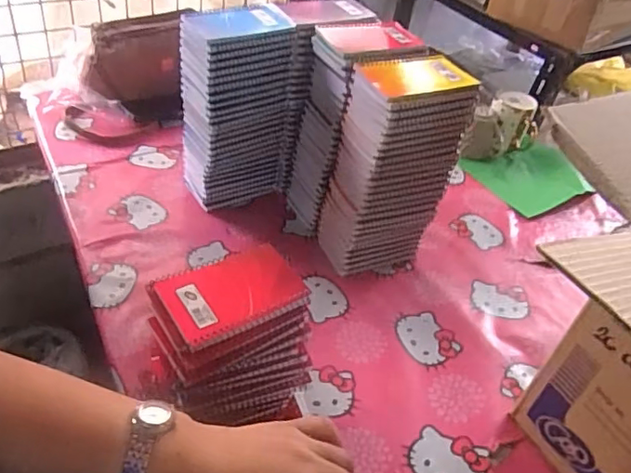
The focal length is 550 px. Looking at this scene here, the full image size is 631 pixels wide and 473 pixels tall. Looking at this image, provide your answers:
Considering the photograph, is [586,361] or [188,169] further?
[188,169]

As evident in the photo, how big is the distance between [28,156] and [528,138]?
41.15 inches

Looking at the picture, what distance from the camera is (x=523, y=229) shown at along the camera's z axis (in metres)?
0.942

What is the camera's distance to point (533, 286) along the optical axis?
839mm

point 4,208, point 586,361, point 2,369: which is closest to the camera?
point 2,369

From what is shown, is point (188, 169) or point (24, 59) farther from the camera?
point (24, 59)

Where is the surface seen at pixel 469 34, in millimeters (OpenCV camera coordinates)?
(430, -570, 1583)

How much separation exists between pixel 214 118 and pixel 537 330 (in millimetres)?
530

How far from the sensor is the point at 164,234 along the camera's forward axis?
80.4cm

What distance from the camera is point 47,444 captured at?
13.80 inches

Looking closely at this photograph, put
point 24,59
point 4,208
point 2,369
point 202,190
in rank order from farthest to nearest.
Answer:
point 4,208, point 24,59, point 202,190, point 2,369

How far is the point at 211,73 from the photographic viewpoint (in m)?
0.716

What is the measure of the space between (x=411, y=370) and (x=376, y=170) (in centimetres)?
25.4

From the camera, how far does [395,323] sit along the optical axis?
74.8 centimetres

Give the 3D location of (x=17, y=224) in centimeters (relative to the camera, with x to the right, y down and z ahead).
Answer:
(-66.4, -2.7, 116.6)

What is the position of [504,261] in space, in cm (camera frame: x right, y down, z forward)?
(28.9, 3.8, 87.9)

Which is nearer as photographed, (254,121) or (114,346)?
(114,346)

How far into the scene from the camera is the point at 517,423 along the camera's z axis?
25.80 inches

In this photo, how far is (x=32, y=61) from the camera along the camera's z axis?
1.041 meters

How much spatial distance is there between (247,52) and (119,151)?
1.111ft

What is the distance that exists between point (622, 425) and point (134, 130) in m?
0.836

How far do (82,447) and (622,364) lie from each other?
465 millimetres

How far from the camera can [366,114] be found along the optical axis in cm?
67.2
